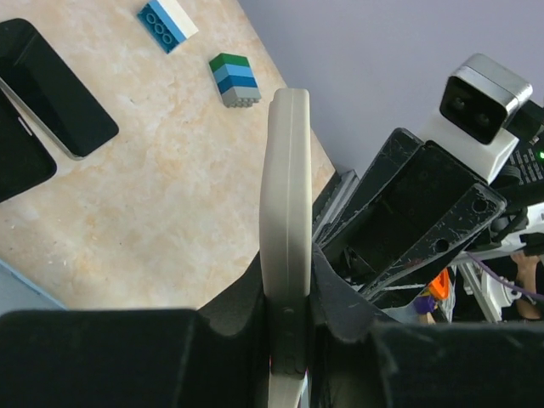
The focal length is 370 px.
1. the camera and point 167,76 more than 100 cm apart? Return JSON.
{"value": false}
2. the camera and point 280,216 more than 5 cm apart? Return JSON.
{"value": true}
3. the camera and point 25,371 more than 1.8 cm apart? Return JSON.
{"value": true}
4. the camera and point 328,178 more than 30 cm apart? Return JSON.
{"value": true}
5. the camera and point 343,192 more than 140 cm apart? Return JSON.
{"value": false}
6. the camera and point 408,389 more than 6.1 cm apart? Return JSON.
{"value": false}
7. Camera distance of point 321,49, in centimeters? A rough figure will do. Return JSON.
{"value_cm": 76}
